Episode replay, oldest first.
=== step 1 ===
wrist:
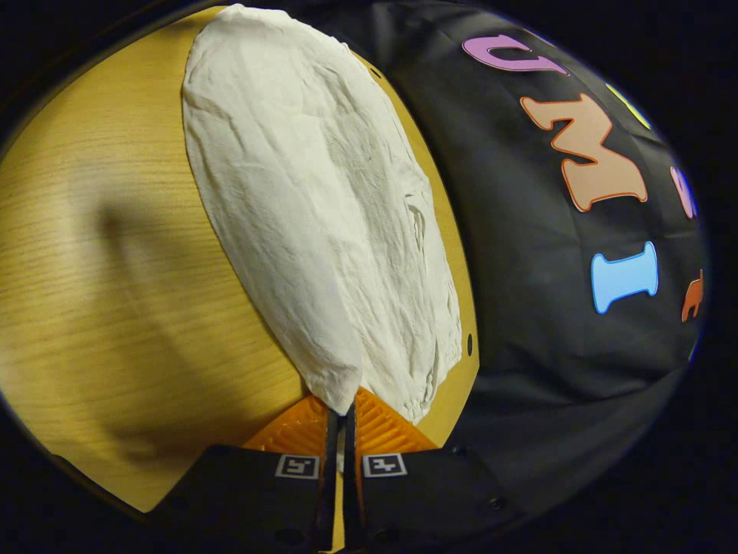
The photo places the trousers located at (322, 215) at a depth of 130 mm.
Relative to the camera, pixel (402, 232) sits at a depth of 181 mm.
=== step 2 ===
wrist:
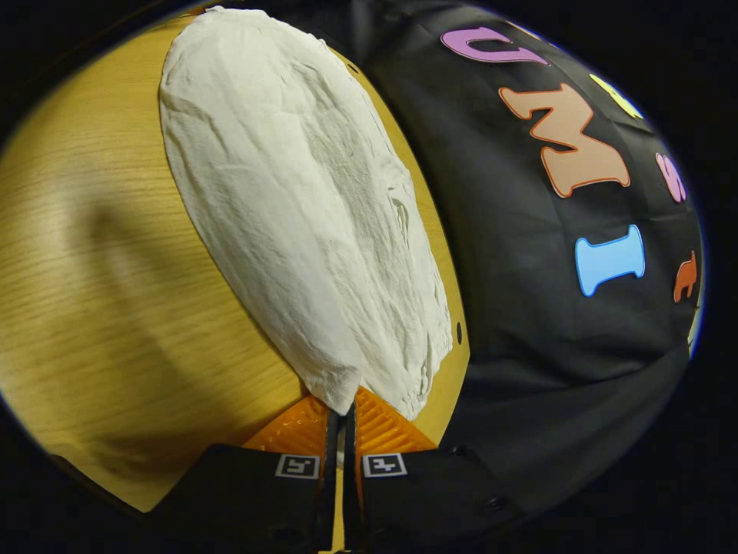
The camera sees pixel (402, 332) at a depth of 186 mm.
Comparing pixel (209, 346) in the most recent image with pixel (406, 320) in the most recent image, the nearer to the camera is pixel (209, 346) in the most recent image.
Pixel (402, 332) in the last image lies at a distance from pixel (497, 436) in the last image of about 726 mm.
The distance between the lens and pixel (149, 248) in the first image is 61 mm.
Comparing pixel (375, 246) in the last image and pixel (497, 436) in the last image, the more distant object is pixel (497, 436) in the last image.
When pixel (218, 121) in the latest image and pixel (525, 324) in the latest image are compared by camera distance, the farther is pixel (525, 324) in the latest image.
